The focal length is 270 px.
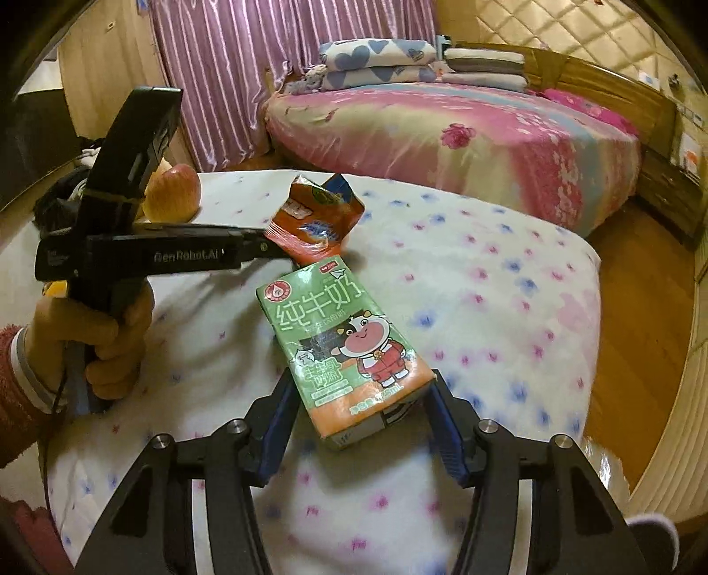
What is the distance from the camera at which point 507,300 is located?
142 millimetres

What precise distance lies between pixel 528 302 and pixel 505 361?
0.145 feet

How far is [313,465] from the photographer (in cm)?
10.1

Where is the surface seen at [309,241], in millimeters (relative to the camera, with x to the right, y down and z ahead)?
(-31, -38, 162)

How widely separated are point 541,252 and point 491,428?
0.15m

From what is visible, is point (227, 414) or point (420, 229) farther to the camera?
point (420, 229)

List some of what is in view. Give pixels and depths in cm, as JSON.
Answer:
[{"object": "wrapper", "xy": [316, 219], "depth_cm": 16.8}, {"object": "green milk carton", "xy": [340, 345], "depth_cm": 10.2}, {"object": "apple", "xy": [170, 194], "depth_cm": 26.0}]

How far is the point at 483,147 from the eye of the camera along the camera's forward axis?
0.39 metres

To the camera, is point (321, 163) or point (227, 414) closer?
point (227, 414)

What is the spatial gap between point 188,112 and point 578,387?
2553 mm

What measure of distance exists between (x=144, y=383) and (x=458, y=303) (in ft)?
0.69

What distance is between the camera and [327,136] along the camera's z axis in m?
0.80

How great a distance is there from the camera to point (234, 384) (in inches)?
5.21

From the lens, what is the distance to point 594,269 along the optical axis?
0.15 metres

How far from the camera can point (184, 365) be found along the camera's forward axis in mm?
145

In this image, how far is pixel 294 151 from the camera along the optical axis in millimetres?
1094

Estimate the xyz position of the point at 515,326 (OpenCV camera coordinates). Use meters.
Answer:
(0.083, 0.012, 0.130)

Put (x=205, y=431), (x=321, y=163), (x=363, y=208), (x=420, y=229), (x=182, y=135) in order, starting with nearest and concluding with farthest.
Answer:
(x=205, y=431) < (x=363, y=208) < (x=420, y=229) < (x=321, y=163) < (x=182, y=135)
